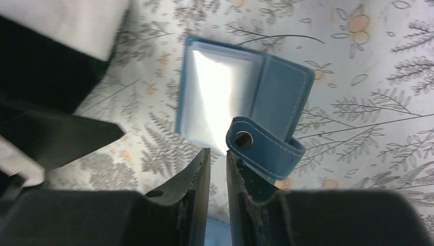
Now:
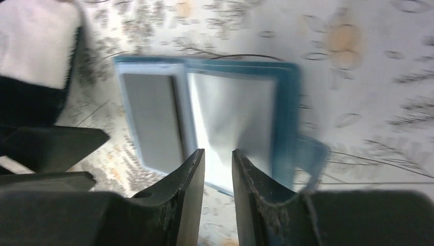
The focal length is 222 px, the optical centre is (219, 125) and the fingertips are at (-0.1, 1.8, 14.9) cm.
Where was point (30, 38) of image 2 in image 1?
[86, 11]
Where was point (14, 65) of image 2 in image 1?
[68, 33]
